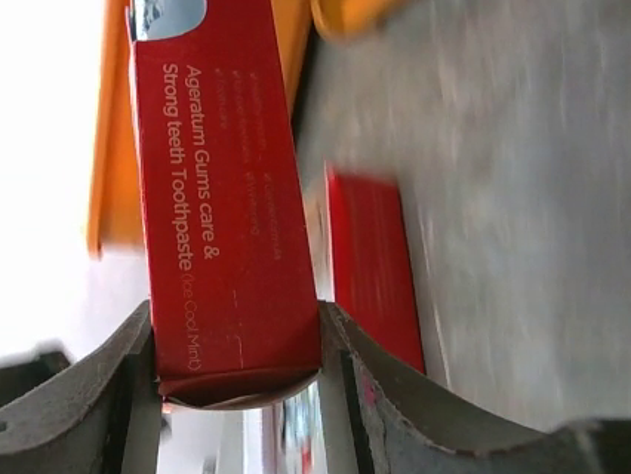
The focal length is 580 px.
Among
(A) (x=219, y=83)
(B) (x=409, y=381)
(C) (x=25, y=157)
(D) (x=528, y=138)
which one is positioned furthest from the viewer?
(C) (x=25, y=157)

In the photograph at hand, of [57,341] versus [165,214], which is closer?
[165,214]

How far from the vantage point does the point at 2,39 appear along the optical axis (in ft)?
2.11

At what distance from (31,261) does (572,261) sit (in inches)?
26.19

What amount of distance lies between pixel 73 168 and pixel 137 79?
0.61m

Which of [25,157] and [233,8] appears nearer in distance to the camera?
[233,8]

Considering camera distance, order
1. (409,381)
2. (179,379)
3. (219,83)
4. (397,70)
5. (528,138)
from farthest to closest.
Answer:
(397,70), (528,138), (219,83), (179,379), (409,381)

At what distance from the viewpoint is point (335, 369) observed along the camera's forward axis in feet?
0.35

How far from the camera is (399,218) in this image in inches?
11.31

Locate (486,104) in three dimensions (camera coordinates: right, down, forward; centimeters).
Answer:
(6.6, -5.2, 23.2)

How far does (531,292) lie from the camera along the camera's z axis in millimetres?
192

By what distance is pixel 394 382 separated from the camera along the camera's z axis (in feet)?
0.30

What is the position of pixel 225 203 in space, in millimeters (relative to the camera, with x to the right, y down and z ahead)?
(-21, -8, 132)

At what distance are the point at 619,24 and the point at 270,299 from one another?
5.05 inches

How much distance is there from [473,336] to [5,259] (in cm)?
63.6

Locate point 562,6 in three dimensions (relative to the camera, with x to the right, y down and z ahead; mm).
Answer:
(80, -75, 196)

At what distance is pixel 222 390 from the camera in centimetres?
12.4

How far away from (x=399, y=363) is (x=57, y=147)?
2.217ft

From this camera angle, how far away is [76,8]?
2.170ft

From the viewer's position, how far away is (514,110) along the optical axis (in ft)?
0.70

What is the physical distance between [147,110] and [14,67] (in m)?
0.63

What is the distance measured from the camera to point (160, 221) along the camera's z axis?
0.415 ft
